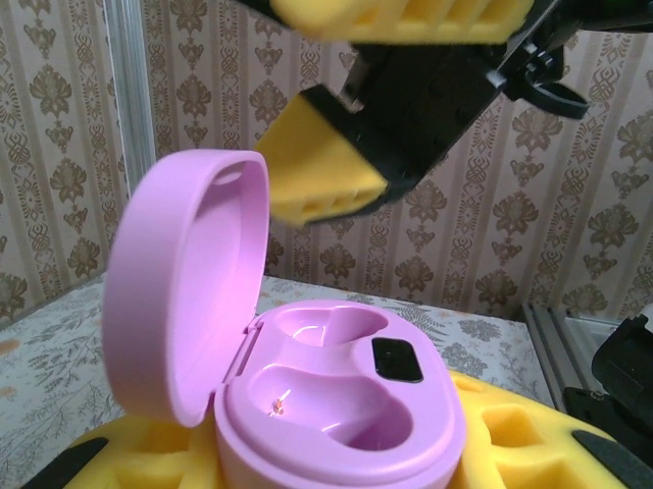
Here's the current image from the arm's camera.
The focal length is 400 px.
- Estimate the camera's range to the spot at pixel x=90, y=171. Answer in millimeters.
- 674 millimeters
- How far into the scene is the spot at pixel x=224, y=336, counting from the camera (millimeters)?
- 81 millimeters
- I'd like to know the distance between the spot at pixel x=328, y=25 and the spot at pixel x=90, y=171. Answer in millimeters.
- 726 millimeters
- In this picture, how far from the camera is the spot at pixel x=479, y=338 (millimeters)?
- 578 millimeters
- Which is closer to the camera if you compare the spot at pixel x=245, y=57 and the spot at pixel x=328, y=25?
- the spot at pixel x=328, y=25
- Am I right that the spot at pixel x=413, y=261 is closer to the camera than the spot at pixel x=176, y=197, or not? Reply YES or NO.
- NO
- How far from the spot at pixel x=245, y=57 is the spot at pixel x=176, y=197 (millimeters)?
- 689 millimeters
